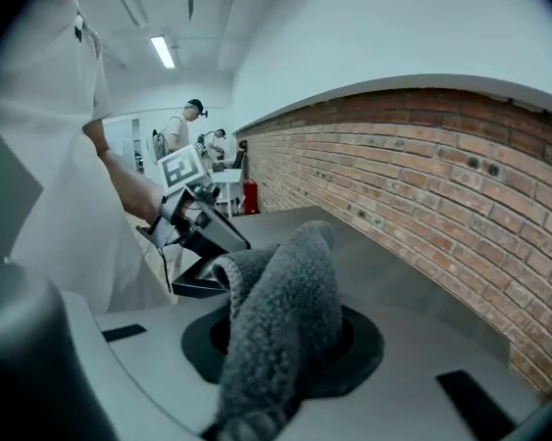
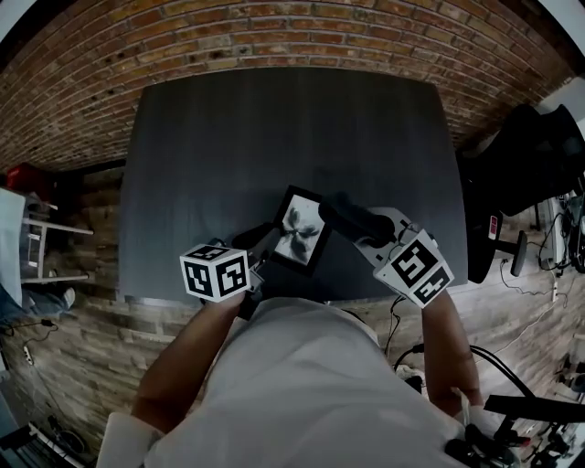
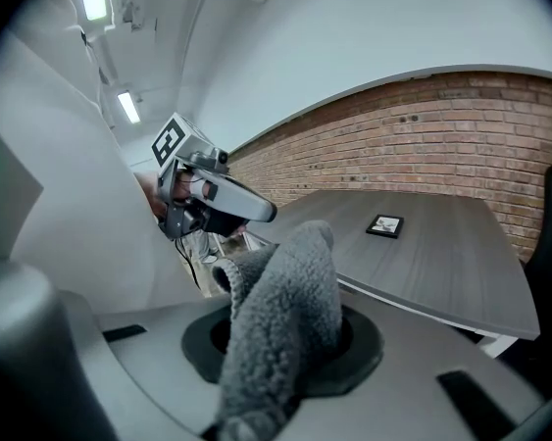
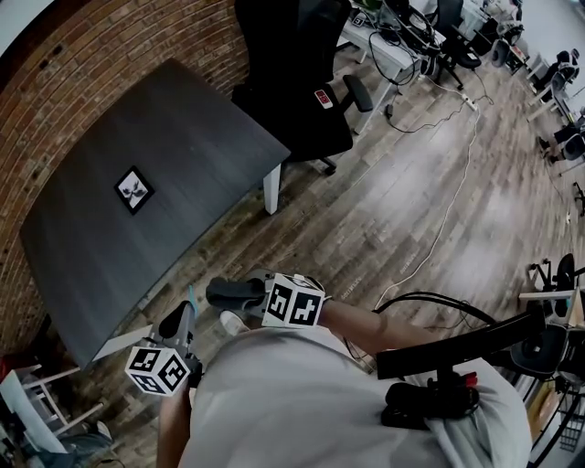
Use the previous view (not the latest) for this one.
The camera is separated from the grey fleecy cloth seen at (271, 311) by 61 millimetres.
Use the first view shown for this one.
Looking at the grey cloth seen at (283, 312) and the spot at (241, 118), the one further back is the spot at (241, 118).
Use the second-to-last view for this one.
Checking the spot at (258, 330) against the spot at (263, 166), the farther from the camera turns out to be the spot at (263, 166).
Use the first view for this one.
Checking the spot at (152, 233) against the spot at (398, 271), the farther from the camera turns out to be the spot at (398, 271).
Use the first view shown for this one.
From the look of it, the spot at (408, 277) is 409 millimetres from the camera.
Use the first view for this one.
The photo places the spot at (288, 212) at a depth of 903 millimetres.
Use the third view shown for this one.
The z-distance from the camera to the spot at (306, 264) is 78 millimetres.
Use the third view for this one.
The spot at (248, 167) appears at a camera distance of 2223 millimetres.
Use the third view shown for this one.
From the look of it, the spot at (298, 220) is 787 millimetres from the camera.
